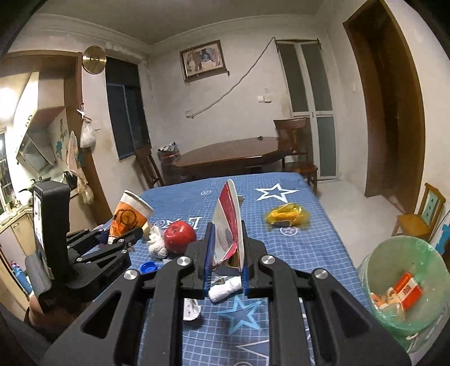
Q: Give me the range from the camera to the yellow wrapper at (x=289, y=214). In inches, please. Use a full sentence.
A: The yellow wrapper at (x=289, y=214) appears at a camera distance of 15.0 inches.
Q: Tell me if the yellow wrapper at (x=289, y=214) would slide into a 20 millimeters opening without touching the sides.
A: nope
